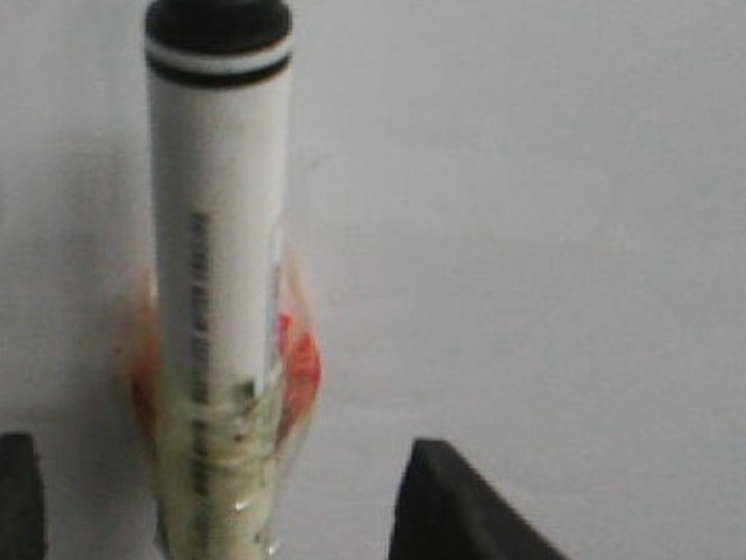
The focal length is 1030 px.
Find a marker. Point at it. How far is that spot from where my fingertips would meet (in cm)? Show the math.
Where the fingertips would meet: pixel (223, 508), depth ≈ 11.6 cm
Marker: pixel (218, 17), depth ≈ 10.6 cm
Forward = object depth − fingertip depth = 10.6 − 11.6 = -1.0 cm
Right of the fingertips ≈ 0.0 cm
Down from the fingertips ≈ -5.3 cm
Total distance = √(forward² + right² + down²) = √((-1.0)² + 0.0² + (-5.3)²) = 5.4 cm
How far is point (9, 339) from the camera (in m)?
0.147
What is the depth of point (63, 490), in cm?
16.7
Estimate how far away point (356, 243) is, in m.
0.153
